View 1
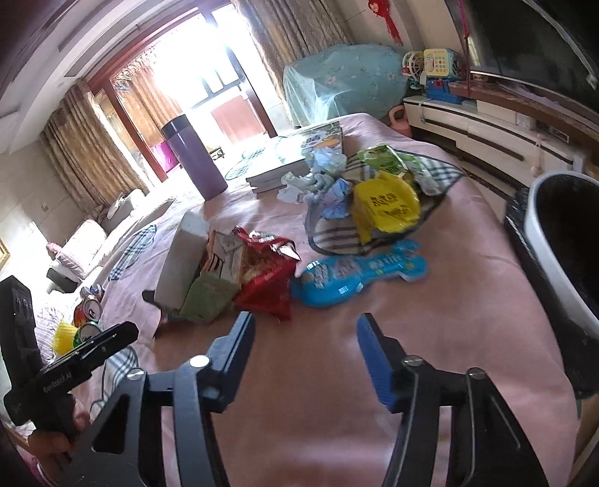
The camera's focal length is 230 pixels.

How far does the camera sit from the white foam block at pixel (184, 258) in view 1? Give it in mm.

170 mm

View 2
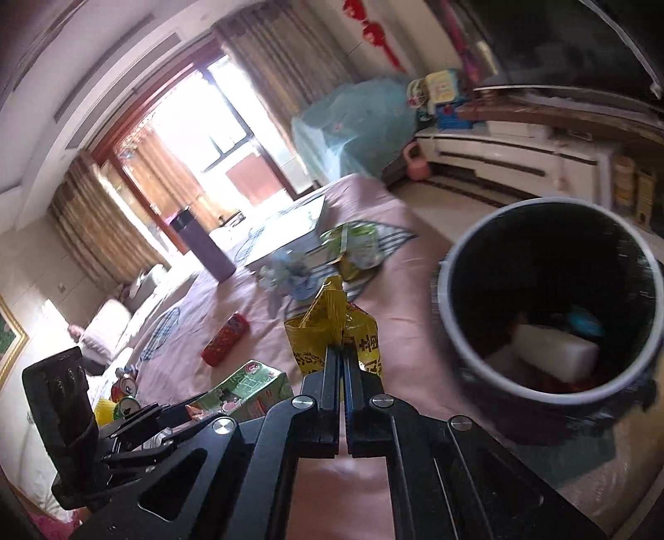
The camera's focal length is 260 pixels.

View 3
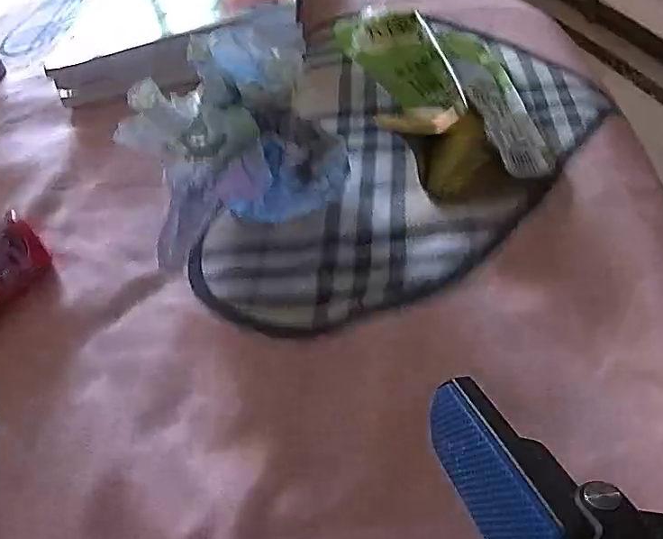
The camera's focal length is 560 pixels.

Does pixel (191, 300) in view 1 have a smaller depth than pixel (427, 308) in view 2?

yes

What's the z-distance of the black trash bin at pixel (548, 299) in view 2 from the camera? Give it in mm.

224 mm

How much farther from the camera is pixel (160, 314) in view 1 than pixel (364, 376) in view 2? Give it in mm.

148 mm

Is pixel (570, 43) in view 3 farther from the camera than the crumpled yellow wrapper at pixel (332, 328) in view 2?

yes

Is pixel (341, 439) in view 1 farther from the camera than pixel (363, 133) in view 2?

no

